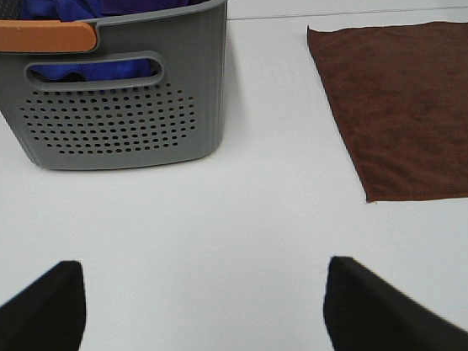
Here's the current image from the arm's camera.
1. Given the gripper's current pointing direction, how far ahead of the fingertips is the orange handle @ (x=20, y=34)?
9.6 in.
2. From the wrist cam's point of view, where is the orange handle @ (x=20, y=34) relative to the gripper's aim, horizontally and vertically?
5.4 in to the left / 2.5 in up.
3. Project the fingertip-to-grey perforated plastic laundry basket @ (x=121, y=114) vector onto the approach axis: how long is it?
11.9 in.
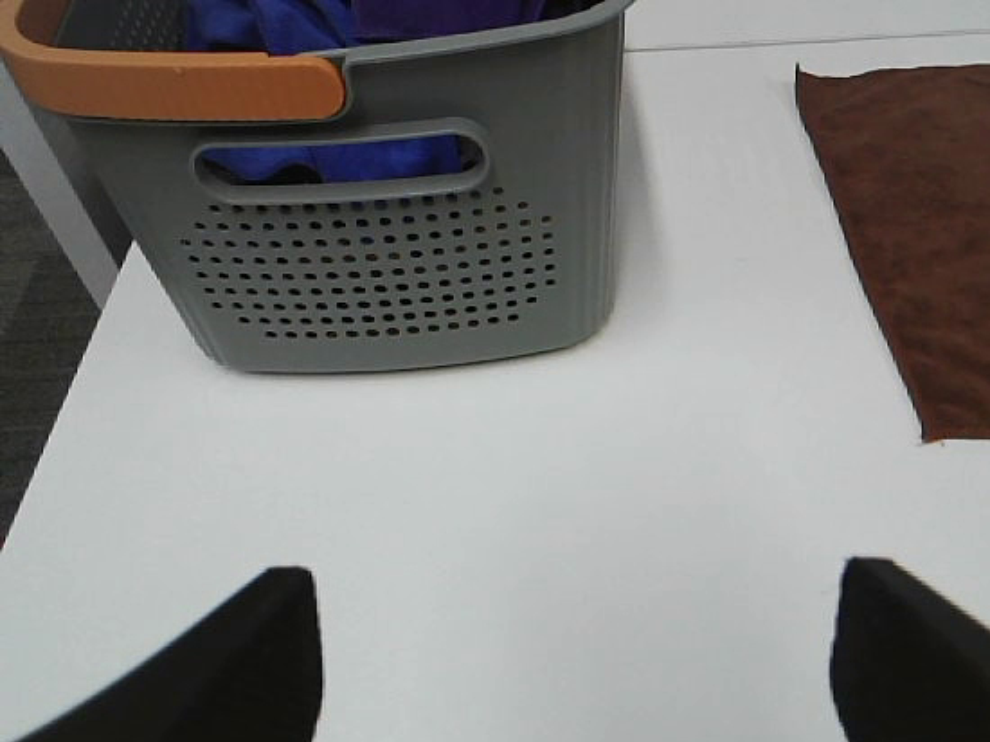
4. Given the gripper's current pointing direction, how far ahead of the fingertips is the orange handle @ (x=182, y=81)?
9.6 in.
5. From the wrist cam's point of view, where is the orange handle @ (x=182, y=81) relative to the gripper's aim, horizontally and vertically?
5.4 in to the left / 2.5 in up.
